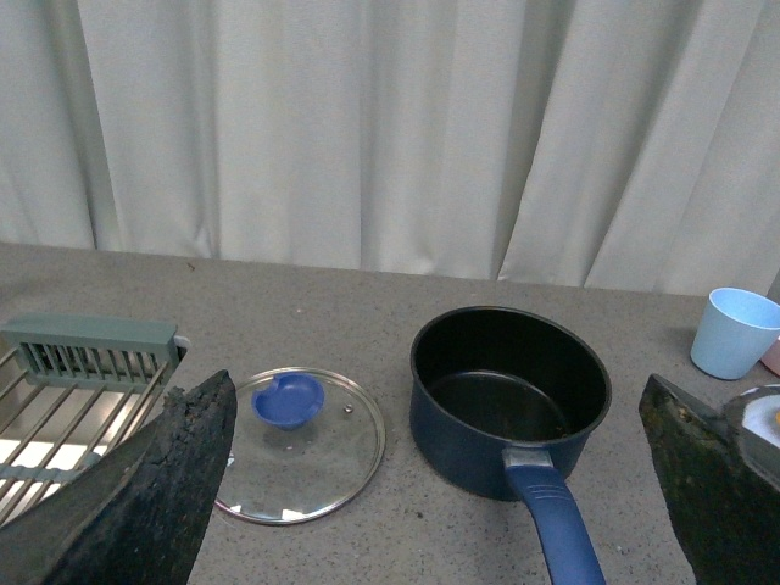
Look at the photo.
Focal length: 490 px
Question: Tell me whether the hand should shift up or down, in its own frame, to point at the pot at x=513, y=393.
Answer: Down

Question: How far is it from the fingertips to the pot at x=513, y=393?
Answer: Approximately 422 mm

